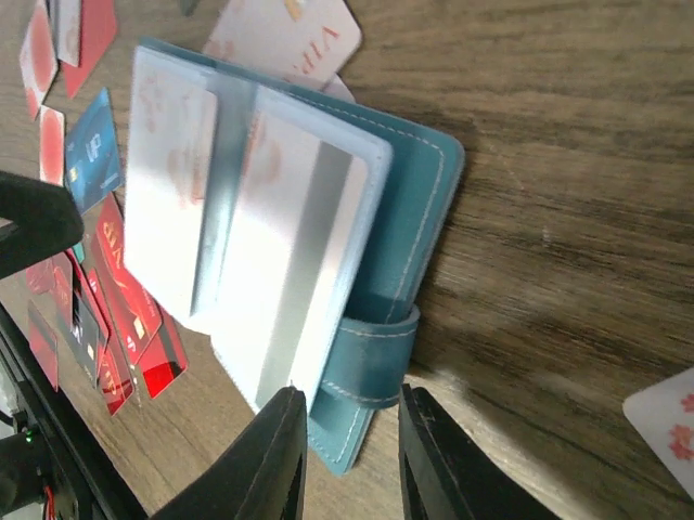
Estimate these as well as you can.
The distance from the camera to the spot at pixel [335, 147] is 10.0 cm.
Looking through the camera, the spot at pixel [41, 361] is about 39.1 cm away.
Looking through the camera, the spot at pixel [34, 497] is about 36.6 cm away.
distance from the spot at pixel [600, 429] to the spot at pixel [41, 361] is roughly 45.8 cm
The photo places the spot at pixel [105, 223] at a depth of 24.4 cm.
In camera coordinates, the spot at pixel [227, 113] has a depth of 13.3 cm.
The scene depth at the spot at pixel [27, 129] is 33.9 cm.
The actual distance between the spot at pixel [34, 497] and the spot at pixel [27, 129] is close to 31.5 cm.
